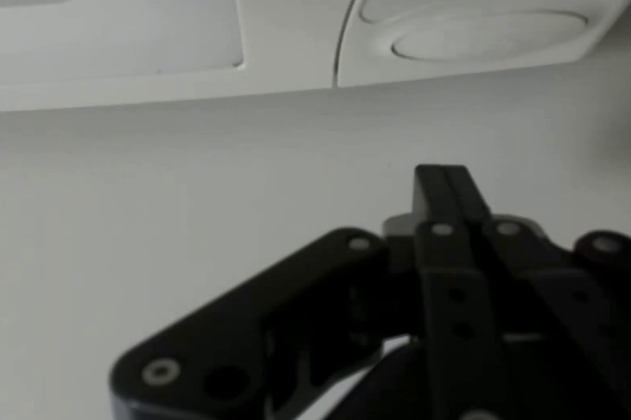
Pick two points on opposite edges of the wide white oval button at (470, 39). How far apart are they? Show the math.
True span ~ 6.4 cm
Edges: (391, 46), (583, 30)
Span in pixels = sqrt((583 - 391)**2 + (46 - 30)**2) = 193 px
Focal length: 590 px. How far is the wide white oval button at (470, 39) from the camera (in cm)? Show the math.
Distance = focal length * true span / span in pixels = 590 * 6.4 / 193 = 19.6 cm
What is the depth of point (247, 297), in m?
0.103
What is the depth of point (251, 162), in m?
0.226
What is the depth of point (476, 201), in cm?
14.4
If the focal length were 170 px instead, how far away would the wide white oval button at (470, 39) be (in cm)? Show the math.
Distance = focal length * true span / span in pixels = 170 * 6.4 / 193 = 5.6 cm
